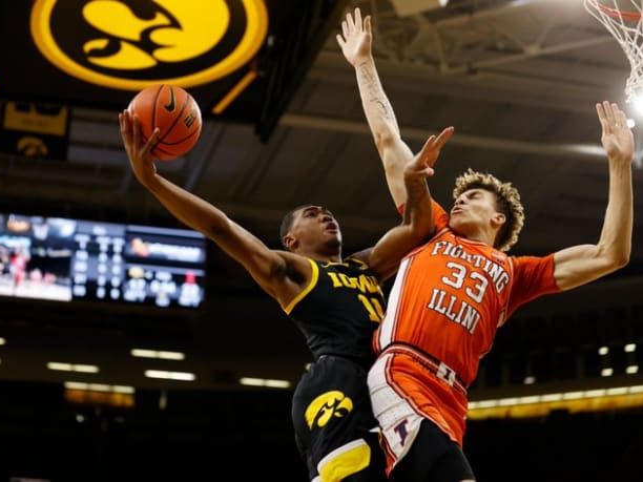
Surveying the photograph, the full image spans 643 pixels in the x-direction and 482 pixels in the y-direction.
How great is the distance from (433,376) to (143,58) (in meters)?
4.77

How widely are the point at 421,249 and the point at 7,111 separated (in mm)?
6542

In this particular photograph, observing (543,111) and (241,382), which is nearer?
(543,111)

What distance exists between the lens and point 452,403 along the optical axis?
3.90 metres

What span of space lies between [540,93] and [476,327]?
8.58m

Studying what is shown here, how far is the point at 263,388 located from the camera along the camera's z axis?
1798cm

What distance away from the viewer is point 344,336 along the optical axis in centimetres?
426

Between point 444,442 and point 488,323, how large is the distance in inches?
23.9

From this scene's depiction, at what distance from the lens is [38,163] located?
14.5 metres

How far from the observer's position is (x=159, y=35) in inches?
300

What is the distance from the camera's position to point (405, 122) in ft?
43.4

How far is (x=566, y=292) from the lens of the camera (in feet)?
57.5

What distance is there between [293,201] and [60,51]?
7650mm

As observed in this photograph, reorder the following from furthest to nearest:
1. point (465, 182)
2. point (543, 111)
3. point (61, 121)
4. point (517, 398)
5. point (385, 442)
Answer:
point (517, 398) → point (543, 111) → point (61, 121) → point (465, 182) → point (385, 442)

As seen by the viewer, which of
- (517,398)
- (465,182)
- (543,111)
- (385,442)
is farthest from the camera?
(517,398)

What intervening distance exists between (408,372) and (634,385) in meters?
13.1

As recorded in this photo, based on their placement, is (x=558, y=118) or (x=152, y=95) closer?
(x=152, y=95)

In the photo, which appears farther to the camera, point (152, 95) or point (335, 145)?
point (335, 145)

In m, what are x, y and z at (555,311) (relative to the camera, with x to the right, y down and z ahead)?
(3.98, 1.20, 17.97)

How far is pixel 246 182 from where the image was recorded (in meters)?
14.8

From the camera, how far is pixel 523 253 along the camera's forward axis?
54.4ft

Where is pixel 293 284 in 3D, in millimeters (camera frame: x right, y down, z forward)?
(-114, 176, 4309)

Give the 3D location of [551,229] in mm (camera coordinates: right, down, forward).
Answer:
(3487, -176, 16031)
